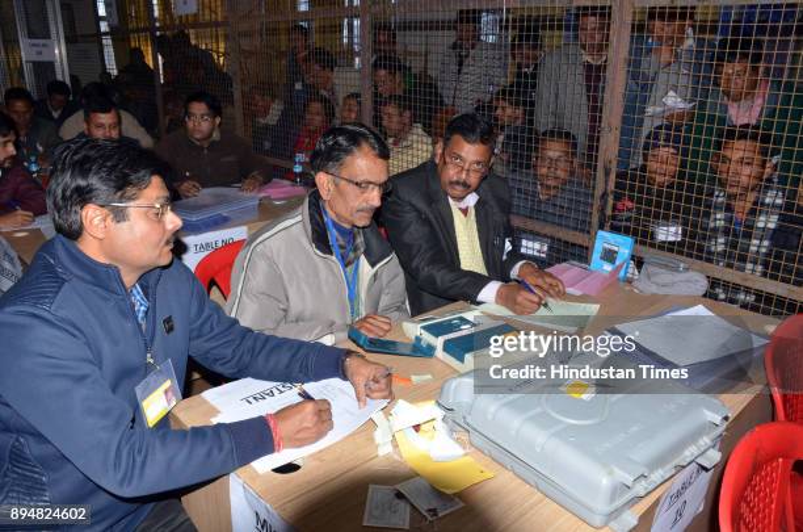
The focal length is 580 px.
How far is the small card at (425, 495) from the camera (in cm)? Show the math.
Opposite edges: (399, 483), (452, 512)
True span ≈ 12.3 cm
Span in the image = √((452 - 399)² + (512 - 483)²) = 60 px
Depth = focal length · true span / span in the image = 580 · 12.3 / 60 = 118.9 cm
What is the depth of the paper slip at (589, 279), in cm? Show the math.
Opposite edges: (548, 271), (620, 273)
True span ≈ 31.0 cm
Span in the image = √((620 - 548)² + (273 - 271)²) = 72 px
Depth = focal length · true span / span in the image = 580 · 31.0 / 72 = 249.7 cm
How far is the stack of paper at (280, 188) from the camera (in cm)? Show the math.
Opposite edges: (259, 193), (306, 189)
True span ≈ 35.0 cm
Span in the image = √((306 - 259)² + (193 - 189)²) = 47 px
Depth = focal length · true span / span in the image = 580 · 35.0 / 47 = 431.9 cm
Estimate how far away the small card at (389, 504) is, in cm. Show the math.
Opposite edges: (364, 507), (411, 507)
True span ≈ 9.3 cm
Span in the image = 411 - 364 = 47 px
Depth = focal length · true span / span in the image = 580 · 9.3 / 47 = 114.8 cm
